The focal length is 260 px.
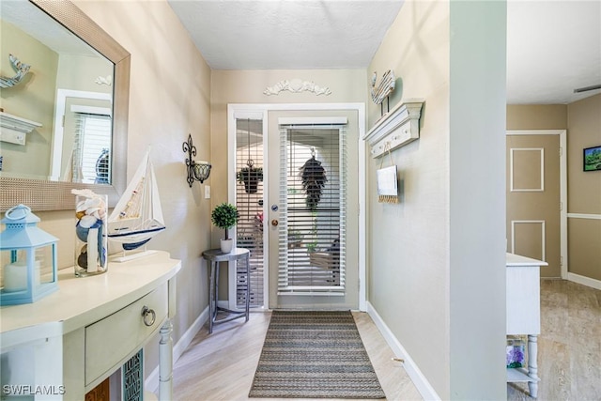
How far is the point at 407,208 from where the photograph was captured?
1.79m

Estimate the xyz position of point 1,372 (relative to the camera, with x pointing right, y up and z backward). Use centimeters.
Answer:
(-69, -40, -60)

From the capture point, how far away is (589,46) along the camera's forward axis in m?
2.43

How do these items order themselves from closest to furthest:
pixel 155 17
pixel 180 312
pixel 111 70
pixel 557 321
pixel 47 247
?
pixel 47 247, pixel 111 70, pixel 155 17, pixel 180 312, pixel 557 321

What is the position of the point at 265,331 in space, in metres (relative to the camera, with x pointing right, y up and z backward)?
(-0.32, -1.17, -2.36)

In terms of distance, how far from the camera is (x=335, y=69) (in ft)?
9.12

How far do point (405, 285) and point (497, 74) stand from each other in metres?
1.34

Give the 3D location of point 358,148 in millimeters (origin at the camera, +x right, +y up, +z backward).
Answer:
(611, 546, -2781)

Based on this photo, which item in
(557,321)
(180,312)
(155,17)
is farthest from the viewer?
(557,321)

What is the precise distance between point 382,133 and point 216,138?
1.70m

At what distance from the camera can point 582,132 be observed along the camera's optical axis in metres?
3.73

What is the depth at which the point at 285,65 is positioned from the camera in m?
2.69

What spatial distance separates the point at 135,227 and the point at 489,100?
72.8 inches

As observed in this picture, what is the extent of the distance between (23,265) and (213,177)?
2161mm

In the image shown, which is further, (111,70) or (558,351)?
(558,351)

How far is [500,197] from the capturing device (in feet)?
4.18

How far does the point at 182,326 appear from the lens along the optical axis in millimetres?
2033

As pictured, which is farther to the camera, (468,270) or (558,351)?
(558,351)

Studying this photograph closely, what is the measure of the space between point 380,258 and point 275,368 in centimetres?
124

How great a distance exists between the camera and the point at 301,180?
9.10 ft

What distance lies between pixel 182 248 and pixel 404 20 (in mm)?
2327

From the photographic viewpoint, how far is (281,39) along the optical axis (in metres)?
2.27

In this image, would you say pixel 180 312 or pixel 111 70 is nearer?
pixel 111 70
